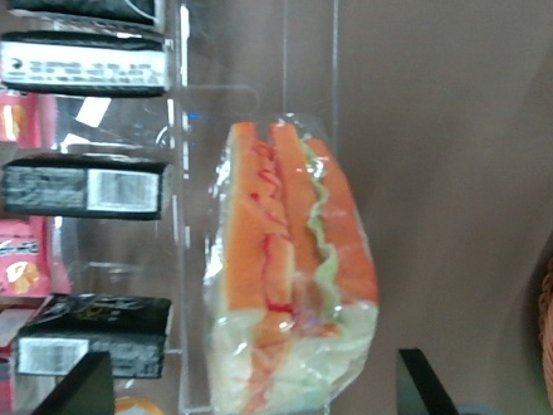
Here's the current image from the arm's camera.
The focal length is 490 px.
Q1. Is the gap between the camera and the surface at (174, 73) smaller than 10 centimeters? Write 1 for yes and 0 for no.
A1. 0

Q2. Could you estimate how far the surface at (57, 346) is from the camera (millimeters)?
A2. 246 millimeters

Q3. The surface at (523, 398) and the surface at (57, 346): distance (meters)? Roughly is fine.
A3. 0.42 meters

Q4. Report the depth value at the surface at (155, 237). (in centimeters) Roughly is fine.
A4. 38 centimeters

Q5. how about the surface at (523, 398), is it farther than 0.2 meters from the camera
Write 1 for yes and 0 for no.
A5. 1

